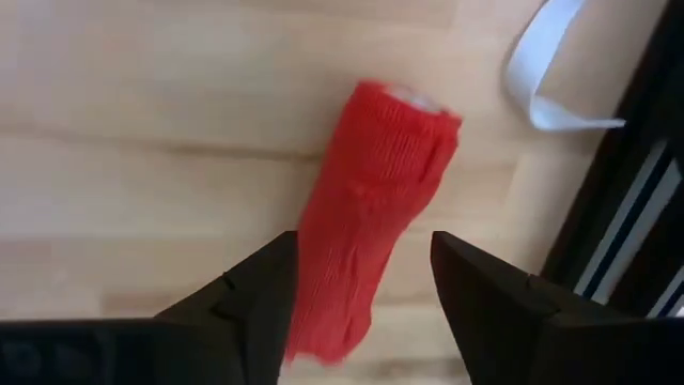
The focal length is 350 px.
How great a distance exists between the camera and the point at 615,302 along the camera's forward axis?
0.20m

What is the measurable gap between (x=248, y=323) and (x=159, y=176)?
0.10 meters

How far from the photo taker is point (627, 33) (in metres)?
0.14

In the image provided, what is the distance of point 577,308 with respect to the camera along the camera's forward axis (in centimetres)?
6.1

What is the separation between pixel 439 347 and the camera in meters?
0.22

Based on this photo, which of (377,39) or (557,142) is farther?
(557,142)

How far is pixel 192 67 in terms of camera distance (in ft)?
0.41

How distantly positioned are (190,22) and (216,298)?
0.10 m

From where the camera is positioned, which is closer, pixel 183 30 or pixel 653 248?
pixel 183 30

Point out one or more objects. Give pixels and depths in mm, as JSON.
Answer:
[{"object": "roll", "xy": [374, 203], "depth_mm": 129}, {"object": "white strap", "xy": [545, 64], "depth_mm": 141}]

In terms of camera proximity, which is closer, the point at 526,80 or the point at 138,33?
the point at 138,33

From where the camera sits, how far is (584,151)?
16.5 centimetres

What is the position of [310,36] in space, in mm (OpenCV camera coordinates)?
(-11, -55, 124)

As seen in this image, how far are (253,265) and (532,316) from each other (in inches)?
2.26

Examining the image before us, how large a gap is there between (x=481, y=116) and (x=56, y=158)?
172 millimetres

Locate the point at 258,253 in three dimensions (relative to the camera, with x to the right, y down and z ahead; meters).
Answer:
(-0.021, 0.016, 0.087)

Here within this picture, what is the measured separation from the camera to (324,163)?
0.14 metres

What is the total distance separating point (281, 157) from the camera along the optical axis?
0.476 feet
